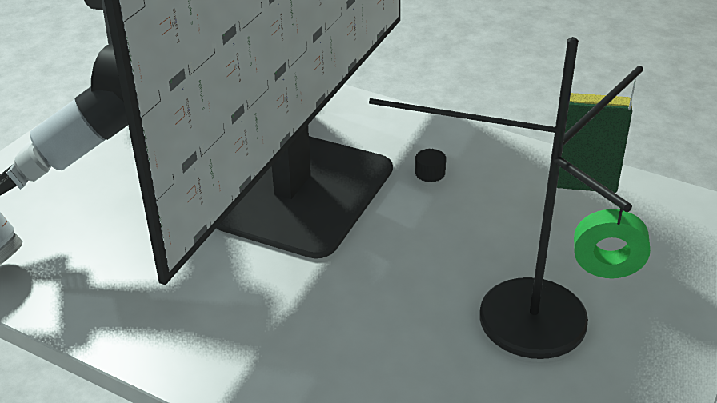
further back: the cap at (x=430, y=165) or the monitor at (x=243, y=116): The cap
further back: the surface at (x=323, y=116) or the sponge at (x=596, y=141): The surface at (x=323, y=116)
further back: the surface at (x=226, y=57) or the surface at (x=358, y=39): The surface at (x=358, y=39)
further back: the surface at (x=443, y=159) or the surface at (x=214, y=205): The surface at (x=443, y=159)
depth of the surface at (x=614, y=136): 1053 millimetres
the monitor at (x=243, y=116) ↔ the cap at (x=430, y=165) distance: 314 millimetres
